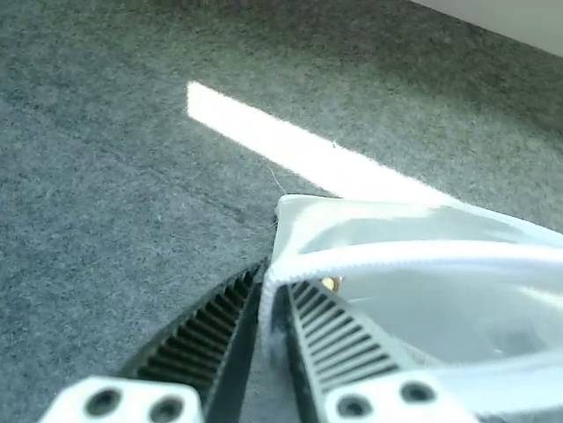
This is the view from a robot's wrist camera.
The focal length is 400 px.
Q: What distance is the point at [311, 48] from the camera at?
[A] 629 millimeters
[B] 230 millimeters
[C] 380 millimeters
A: C
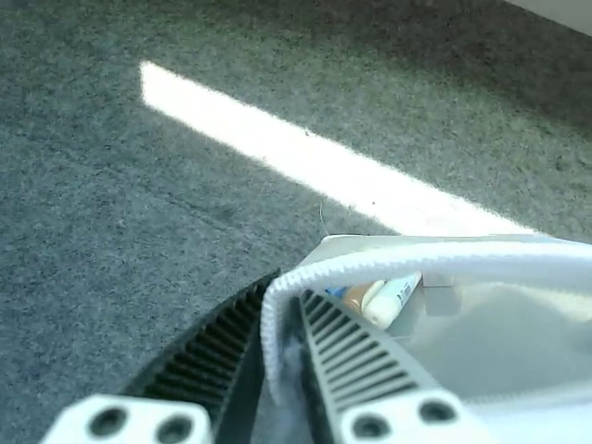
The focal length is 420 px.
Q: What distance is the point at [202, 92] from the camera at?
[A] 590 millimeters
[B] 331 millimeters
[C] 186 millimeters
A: B
